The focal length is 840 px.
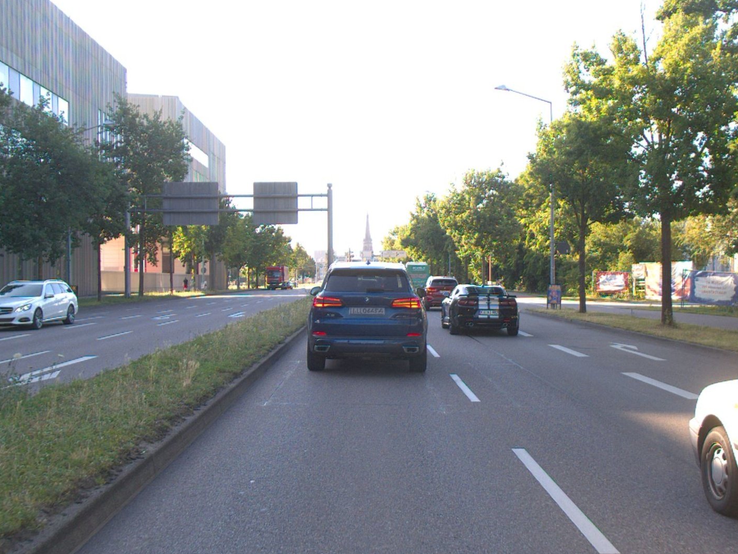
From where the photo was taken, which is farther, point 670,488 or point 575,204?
point 575,204

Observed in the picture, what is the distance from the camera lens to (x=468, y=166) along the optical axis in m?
65.2

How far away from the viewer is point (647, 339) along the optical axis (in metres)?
22.1

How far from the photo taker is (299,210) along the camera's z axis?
61730mm

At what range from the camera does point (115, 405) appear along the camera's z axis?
831cm

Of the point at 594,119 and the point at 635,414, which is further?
the point at 594,119

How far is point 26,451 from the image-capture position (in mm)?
5926

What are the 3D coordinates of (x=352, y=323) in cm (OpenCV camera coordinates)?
(-25, 66, 1267)

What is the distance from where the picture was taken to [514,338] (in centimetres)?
2170

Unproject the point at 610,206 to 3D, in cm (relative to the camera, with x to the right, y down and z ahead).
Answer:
(1010, -282, 3502)

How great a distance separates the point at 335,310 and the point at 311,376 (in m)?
1.22

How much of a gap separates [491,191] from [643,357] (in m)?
48.0

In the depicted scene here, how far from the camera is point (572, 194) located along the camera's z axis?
33.7 m

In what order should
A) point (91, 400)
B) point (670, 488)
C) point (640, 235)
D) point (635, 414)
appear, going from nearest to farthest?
point (670, 488), point (91, 400), point (635, 414), point (640, 235)

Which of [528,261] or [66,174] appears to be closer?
[66,174]

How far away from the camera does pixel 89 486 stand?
5.28 meters

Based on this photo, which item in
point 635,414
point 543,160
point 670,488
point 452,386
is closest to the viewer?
point 670,488

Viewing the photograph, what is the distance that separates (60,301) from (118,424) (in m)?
23.1

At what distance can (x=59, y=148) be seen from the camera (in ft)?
140

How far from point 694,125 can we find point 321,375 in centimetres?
1431

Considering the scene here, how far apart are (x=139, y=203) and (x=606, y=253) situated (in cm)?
3588

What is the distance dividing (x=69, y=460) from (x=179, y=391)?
3259mm

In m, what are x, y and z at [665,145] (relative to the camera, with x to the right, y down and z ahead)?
(8.43, -3.58, 23.80)
